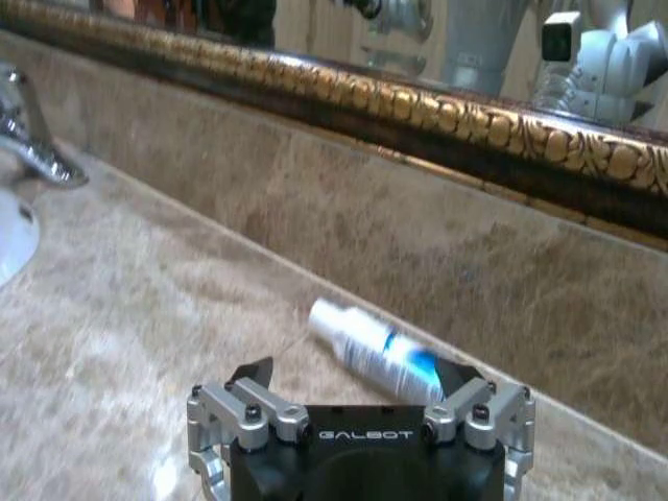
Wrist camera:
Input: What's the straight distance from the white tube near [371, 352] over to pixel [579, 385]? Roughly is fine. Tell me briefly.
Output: Straight line: 0.18 m.
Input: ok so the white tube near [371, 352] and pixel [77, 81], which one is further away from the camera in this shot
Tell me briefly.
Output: pixel [77, 81]
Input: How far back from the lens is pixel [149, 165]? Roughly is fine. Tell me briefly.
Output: Maybe 0.51 m.
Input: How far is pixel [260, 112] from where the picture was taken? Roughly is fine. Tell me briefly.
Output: That's 0.38 m.
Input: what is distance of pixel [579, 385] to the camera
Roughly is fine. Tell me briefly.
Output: Roughly 0.29 m from the viewpoint.
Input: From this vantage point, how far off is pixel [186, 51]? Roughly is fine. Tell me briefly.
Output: I'd say 0.40 m.
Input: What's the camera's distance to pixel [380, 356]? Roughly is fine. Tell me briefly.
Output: It's about 0.28 m away.
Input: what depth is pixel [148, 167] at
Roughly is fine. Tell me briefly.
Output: It's roughly 0.51 m from the lens.
